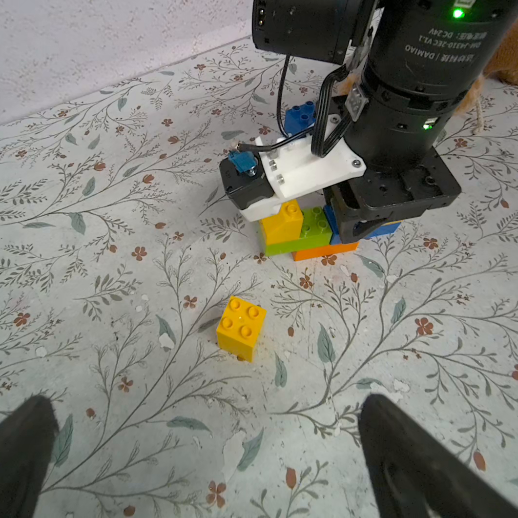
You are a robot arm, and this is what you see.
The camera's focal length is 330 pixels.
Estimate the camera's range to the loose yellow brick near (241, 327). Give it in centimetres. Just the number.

26.1

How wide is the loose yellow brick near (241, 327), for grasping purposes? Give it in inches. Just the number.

1.3

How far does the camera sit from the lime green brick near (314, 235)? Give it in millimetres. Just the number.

270

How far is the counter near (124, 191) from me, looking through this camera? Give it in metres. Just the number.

0.403

